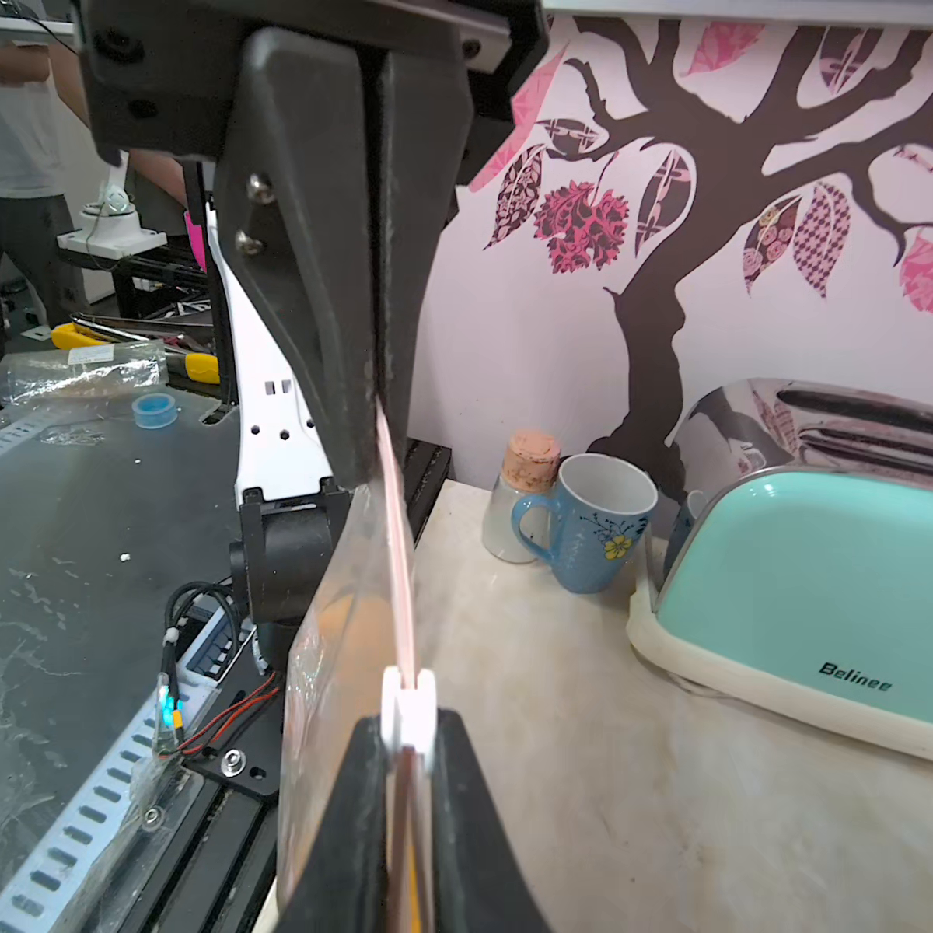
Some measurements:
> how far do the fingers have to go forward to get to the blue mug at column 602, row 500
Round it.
roughly 34 centimetres
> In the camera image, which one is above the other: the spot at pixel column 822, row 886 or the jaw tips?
the jaw tips
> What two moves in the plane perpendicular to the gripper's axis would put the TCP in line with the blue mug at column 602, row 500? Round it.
17 centimetres to the right; 16 centimetres down
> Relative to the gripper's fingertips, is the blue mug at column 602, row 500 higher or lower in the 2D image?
higher
